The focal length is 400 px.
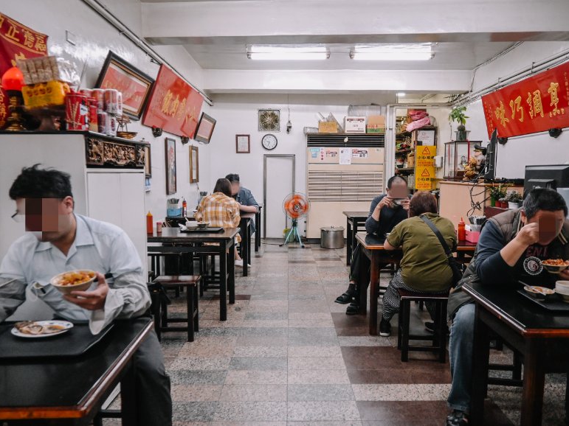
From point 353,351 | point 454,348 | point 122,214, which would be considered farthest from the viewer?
point 353,351

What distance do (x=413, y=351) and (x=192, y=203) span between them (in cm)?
533

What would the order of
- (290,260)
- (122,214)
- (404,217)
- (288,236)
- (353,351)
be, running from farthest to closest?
1. (288,236)
2. (290,260)
3. (404,217)
4. (353,351)
5. (122,214)

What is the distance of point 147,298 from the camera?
1858mm

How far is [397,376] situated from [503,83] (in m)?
5.33

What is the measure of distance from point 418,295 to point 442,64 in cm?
565

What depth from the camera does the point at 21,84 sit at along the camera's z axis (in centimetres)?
251

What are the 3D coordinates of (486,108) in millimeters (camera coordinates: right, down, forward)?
(3327, -1717, 6488)

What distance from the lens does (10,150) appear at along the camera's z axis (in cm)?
239

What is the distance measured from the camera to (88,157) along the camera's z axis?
242cm

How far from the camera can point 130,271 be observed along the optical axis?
75.1 inches

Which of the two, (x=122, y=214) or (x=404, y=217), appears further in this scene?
(x=404, y=217)

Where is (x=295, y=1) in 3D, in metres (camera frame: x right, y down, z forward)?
(0.14, -2.56, 4.84)

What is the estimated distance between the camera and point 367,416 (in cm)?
251

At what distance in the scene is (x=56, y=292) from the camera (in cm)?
194

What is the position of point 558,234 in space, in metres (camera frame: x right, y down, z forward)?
(1.56, 0.12, 2.23)

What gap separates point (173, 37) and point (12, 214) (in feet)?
11.1

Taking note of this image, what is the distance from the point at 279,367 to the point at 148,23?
4265 millimetres

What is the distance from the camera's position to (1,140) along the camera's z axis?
2383 mm

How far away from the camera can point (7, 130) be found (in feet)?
7.81

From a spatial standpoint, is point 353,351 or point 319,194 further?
point 319,194

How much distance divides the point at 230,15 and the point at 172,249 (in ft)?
9.66

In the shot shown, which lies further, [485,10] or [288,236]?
[288,236]
